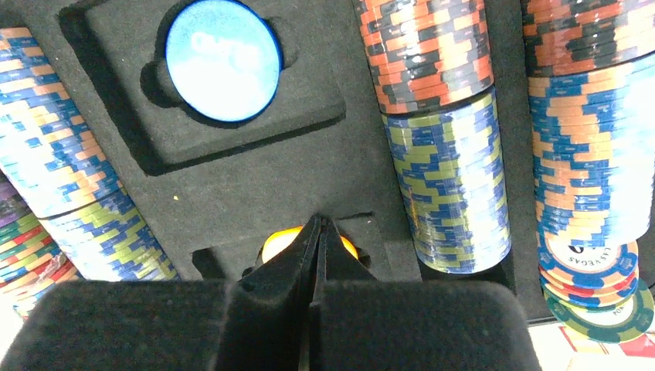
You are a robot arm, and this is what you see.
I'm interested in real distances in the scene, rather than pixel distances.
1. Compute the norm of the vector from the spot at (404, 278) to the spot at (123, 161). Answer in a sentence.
Measured point to point, the spot at (404, 278) and the spot at (123, 161) are 13.4 cm apart.
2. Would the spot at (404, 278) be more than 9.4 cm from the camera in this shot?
yes
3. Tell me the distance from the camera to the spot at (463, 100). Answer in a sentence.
Measured from the camera, the spot at (463, 100) is 10.6 cm away.
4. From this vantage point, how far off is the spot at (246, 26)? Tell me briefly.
The spot at (246, 26) sits 13.0 cm from the camera.
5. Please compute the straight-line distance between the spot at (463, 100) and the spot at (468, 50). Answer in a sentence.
The distance from the spot at (463, 100) to the spot at (468, 50) is 1.5 cm.
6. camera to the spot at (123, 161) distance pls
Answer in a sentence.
The distance from the camera to the spot at (123, 161) is 14.1 cm.
